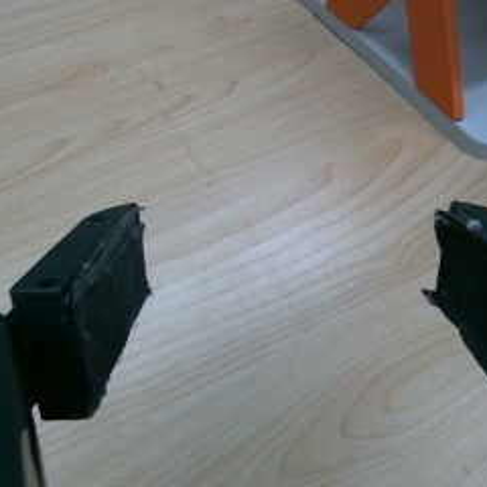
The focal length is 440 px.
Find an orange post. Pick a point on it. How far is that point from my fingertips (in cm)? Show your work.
Where the fingertips would meet: at (283, 224), depth ≈ 10.8 cm
Orange post: at (435, 49), depth ≈ 25.5 cm
Ahead = object depth - fingertip depth = 25.5 - 10.8 = 14.7 cm
Right of the fingertips ≈ 9.5 cm
Down from the fingertips ≈ -10.9 cm
Straight-line distance = √(ahead² + right² + down²) = √(14.7² + 9.5² + (-10.9)²) = 20.6 cm
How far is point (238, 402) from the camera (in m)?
0.19
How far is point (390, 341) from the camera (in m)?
0.20
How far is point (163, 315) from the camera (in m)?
0.21
